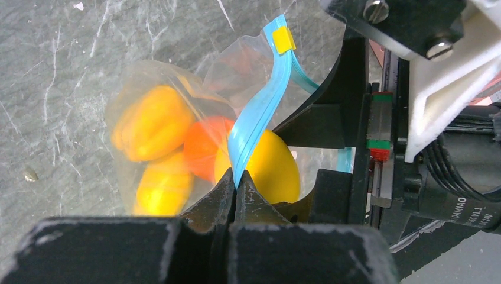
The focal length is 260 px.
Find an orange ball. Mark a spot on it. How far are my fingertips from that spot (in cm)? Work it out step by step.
Where the fingertips would meet: pixel (239, 173), depth ≈ 14.9 cm
Orange ball: pixel (209, 131), depth ≈ 28.1 cm
Forward = object depth - fingertip depth = 28.1 - 14.9 = 13.2 cm
Right of the fingertips ≈ -3.8 cm
Down from the fingertips ≈ -3.1 cm
Distance = sqrt(forward^2 + right^2 + down^2) = sqrt(13.2^2 + (-3.8)^2 + (-3.1)^2) = 14.1 cm
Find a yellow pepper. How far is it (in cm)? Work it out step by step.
Position in the image: (155, 121)
Edge pixels: (123, 151), (185, 101)
Span in pixels = sqrt((185 - 123)^2 + (151 - 101)^2) = 80 px
Physical span ≈ 8.7 cm
Depth = focal length * physical span / span in pixels = 260 * 8.7 / 80 = 28.3 cm
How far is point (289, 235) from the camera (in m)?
0.033
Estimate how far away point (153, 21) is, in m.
0.351
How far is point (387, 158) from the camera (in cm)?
11.3
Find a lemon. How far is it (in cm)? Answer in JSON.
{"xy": [272, 167], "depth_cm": 18.1}
